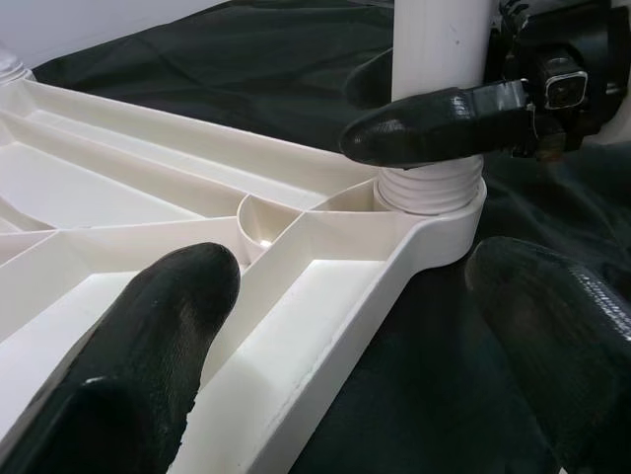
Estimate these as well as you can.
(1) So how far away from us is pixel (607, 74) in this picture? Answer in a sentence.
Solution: From the viewpoint of this photo, pixel (607, 74) is 12.3 cm away.
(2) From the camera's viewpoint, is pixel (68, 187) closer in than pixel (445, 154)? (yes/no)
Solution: no
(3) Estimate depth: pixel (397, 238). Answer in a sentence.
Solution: Pixel (397, 238) has a depth from the camera of 17.9 cm.
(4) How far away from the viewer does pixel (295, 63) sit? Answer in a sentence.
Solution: From the lens, pixel (295, 63) is about 42.4 cm away.
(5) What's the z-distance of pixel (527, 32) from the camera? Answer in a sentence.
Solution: Relative to the camera, pixel (527, 32) sits at a depth of 12.4 cm.
